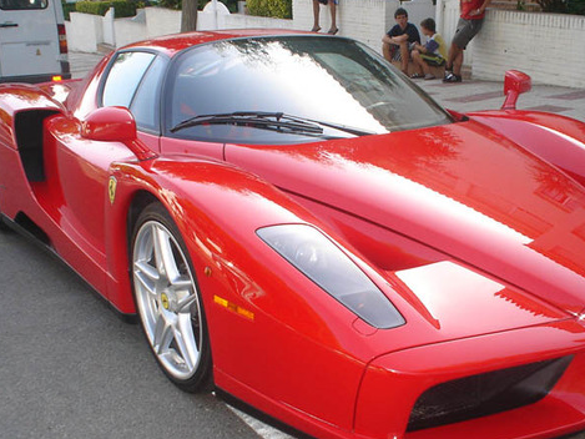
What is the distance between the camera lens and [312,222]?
2.64 m

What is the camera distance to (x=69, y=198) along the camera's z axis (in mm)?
4053

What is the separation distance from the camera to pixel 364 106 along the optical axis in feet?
11.9

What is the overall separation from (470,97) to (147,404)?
336 inches

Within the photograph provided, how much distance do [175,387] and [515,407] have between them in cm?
143

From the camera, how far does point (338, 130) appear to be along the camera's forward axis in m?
3.42

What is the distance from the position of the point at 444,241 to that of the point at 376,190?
0.38 metres

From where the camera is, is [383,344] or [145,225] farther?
[145,225]

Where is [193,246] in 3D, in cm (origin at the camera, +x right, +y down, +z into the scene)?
(-35, 9, 272)

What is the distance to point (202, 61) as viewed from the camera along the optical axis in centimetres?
374

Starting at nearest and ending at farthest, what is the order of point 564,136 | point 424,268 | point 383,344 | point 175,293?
point 383,344
point 424,268
point 175,293
point 564,136

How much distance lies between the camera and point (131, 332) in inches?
147

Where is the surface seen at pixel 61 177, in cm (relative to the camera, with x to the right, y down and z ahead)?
(-123, -22, 415)

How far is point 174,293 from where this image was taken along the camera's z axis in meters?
3.04

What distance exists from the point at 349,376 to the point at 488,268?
0.68 m

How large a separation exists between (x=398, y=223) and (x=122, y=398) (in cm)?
132

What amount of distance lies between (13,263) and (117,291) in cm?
166

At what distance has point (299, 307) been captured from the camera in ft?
7.63

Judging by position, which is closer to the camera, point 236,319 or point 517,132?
point 236,319

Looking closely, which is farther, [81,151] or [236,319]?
[81,151]

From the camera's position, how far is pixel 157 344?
319cm

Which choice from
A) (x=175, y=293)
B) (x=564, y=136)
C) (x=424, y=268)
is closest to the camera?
(x=424, y=268)

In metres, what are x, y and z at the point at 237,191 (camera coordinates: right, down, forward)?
(-0.20, -0.10, 2.80)
